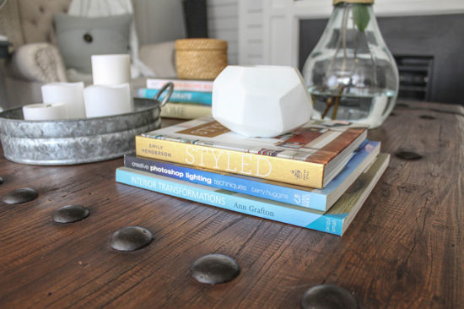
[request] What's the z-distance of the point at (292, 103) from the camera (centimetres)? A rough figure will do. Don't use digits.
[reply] Sixty centimetres.
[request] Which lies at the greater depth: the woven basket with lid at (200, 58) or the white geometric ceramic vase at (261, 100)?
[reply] The woven basket with lid.
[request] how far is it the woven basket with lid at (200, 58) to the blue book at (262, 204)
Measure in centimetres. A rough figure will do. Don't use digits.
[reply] Fifty-six centimetres.
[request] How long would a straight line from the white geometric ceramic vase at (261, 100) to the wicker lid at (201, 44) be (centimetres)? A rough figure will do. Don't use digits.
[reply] Forty-eight centimetres.
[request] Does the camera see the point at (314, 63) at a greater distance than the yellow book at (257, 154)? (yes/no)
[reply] Yes.
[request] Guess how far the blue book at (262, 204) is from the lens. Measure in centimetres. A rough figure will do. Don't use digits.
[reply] Fifty-six centimetres.
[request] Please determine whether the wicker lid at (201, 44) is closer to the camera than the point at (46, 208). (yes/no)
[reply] No.
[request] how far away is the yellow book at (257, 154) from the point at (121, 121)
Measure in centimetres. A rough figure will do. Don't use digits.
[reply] Twenty-three centimetres.
